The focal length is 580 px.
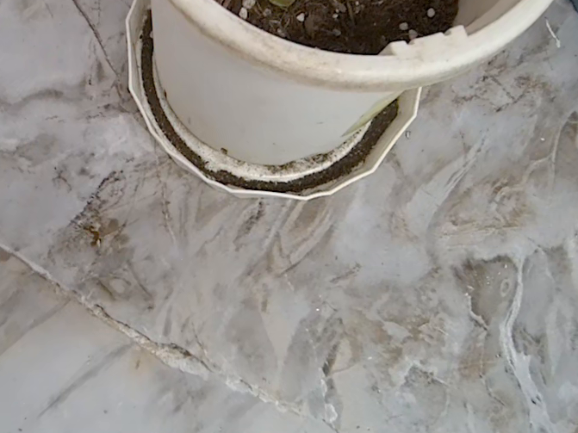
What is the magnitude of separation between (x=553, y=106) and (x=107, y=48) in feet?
0.850

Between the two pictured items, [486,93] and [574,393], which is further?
[486,93]

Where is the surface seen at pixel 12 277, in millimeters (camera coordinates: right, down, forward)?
(-146, 31, 282)

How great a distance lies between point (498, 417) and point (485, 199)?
0.107m

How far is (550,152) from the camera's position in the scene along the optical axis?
373 mm

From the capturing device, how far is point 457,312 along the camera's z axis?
339 mm

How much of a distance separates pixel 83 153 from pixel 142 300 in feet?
0.274

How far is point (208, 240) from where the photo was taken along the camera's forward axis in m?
0.313

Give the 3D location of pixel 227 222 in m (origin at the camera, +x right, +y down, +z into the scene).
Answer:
(-0.036, 0.004, 0.318)

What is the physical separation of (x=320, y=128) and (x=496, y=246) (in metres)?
0.134

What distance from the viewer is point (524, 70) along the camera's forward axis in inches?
15.02

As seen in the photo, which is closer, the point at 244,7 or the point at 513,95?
the point at 244,7

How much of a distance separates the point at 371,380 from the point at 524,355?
3.21 inches

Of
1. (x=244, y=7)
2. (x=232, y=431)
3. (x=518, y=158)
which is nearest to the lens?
(x=244, y=7)

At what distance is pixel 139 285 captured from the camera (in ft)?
0.979

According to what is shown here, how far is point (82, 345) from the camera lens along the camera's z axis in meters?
0.284

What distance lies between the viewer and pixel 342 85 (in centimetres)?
20.0

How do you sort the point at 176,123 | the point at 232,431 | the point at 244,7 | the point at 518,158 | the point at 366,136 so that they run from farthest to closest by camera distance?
the point at 518,158 > the point at 366,136 > the point at 176,123 > the point at 232,431 > the point at 244,7

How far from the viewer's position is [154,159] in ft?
1.033

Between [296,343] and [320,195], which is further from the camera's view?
[320,195]

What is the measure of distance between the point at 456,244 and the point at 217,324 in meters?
0.137

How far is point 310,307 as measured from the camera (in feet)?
1.048

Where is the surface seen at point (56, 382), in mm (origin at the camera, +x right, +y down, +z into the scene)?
(-119, 80, 277)
